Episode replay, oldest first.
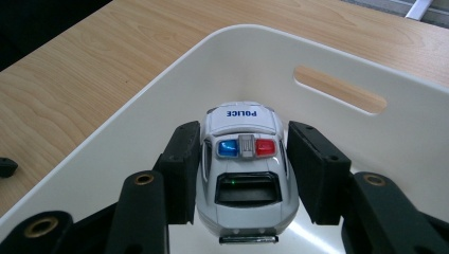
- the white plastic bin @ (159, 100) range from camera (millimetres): 167
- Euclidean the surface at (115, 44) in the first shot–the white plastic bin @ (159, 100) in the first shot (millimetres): 230
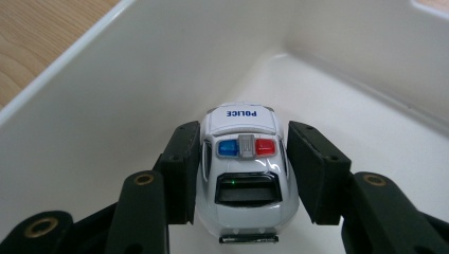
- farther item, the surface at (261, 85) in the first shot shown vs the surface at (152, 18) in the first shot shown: surface at (152, 18) in the first shot shown
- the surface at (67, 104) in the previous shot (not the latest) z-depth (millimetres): 285
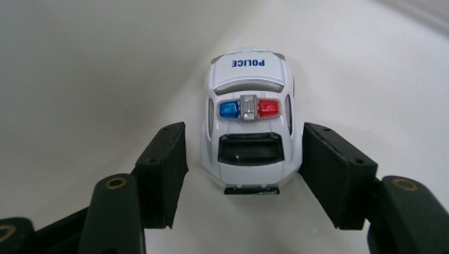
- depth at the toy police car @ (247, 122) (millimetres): 83
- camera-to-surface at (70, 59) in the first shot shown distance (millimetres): 331
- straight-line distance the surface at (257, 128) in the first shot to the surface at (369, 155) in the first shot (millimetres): 155
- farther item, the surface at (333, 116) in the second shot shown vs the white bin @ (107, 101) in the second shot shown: surface at (333, 116) in the second shot shown
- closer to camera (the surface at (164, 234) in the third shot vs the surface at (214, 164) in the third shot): surface at (214, 164) in the third shot
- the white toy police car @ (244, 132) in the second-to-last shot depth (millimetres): 87
